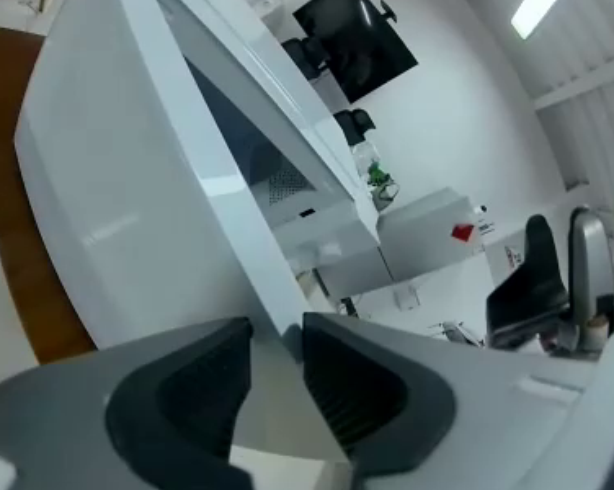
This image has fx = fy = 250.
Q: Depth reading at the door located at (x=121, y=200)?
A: The depth of the door located at (x=121, y=200) is 0.086m.
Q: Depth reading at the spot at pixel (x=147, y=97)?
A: The depth of the spot at pixel (x=147, y=97) is 0.068m.
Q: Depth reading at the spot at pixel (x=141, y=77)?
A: The depth of the spot at pixel (x=141, y=77) is 0.066m.
